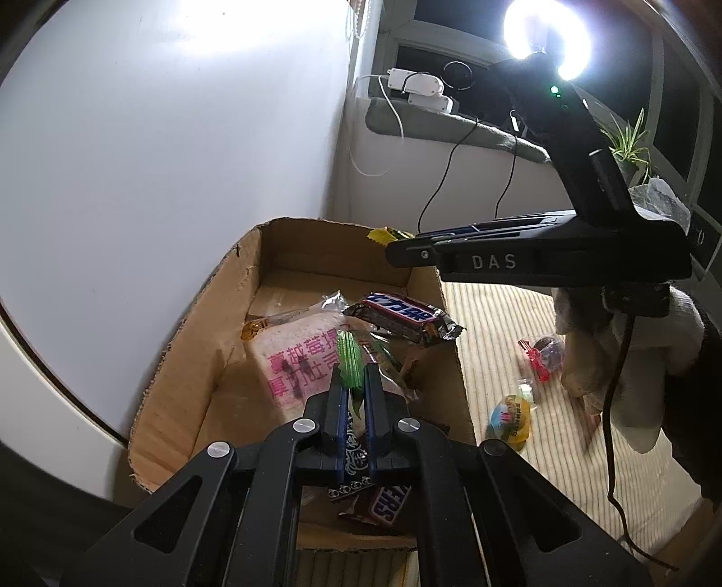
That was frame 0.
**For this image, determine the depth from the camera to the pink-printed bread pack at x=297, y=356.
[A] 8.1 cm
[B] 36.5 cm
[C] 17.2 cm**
C

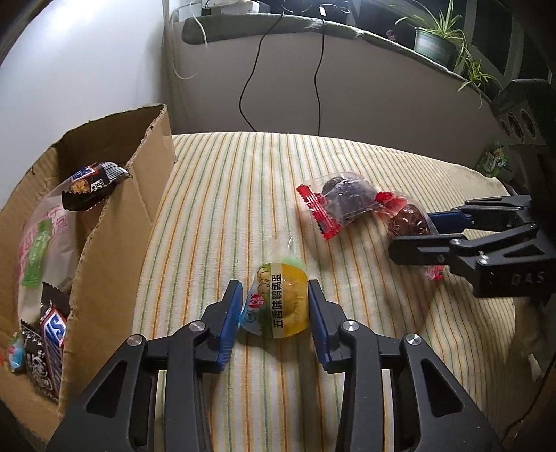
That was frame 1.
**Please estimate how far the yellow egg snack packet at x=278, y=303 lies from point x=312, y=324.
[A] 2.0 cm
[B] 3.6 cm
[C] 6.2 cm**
A

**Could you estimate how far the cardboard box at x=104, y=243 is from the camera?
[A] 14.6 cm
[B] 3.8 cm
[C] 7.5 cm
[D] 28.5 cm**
C

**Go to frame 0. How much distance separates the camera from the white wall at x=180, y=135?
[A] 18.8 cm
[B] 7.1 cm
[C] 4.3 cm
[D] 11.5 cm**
D

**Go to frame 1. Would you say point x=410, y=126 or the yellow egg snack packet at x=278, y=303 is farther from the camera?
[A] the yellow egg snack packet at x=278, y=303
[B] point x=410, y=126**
B

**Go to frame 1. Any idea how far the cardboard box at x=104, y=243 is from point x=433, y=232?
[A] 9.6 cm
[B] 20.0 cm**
B

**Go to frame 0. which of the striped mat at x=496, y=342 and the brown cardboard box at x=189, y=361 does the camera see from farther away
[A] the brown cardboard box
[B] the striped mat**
B

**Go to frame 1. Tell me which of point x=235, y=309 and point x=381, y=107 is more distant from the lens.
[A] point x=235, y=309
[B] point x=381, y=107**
B

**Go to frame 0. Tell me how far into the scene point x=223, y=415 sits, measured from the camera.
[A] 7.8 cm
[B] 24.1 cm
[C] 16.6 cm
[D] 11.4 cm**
C

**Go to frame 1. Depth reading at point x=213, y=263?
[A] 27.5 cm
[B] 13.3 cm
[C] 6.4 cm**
B

